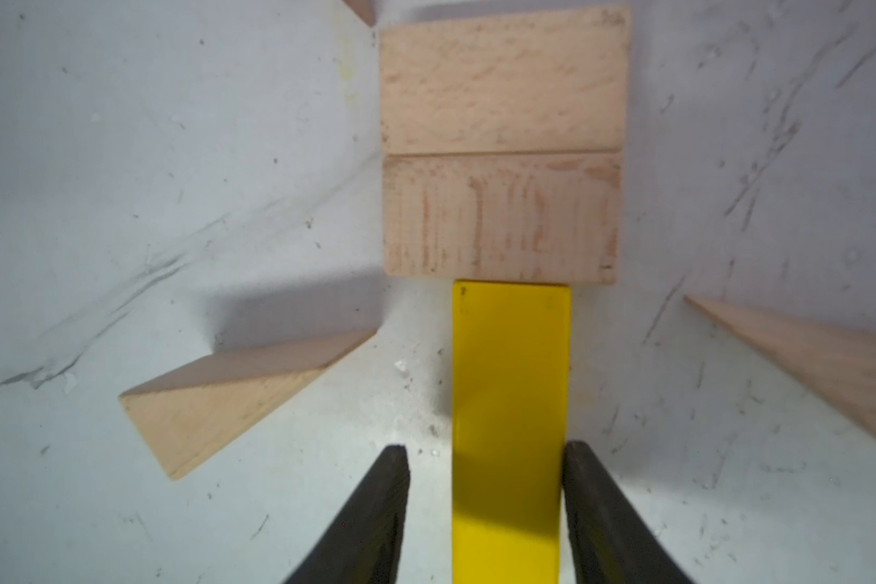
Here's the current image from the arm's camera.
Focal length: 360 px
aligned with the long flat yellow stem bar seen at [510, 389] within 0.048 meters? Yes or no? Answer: yes
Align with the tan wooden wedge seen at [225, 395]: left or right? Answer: left
